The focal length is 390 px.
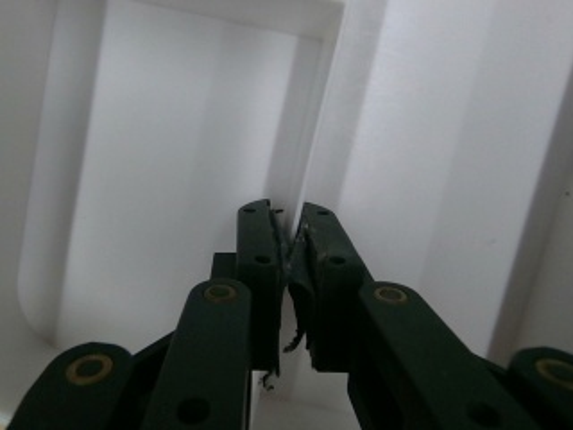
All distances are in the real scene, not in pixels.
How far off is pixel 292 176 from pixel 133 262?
0.080 meters

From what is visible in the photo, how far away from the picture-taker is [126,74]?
159 mm

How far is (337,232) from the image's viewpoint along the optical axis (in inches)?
3.88

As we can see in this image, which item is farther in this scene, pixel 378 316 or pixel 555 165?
pixel 555 165

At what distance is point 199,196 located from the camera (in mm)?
166

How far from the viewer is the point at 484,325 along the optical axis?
7.16 inches

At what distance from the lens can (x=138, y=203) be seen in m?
0.165

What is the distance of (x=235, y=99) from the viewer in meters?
0.163

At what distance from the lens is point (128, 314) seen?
0.170m

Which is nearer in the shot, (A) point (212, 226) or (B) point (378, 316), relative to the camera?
(B) point (378, 316)

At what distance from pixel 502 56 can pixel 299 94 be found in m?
0.085

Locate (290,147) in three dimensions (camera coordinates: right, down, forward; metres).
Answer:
(0.001, -0.029, 0.166)

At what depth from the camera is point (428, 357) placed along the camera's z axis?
60 millimetres

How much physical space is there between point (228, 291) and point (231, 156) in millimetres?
99

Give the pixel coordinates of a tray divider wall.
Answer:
(299, 189)

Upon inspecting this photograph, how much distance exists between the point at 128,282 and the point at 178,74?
9.3 cm

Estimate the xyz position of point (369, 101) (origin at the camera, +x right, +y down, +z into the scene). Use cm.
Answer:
(3.4, -4.7, 16.6)

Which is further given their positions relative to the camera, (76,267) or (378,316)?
(76,267)
